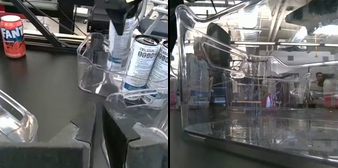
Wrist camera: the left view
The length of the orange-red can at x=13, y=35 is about 13.0 centimetres.
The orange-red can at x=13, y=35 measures 6.3 centimetres across.
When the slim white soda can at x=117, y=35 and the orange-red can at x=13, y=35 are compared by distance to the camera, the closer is the slim white soda can.
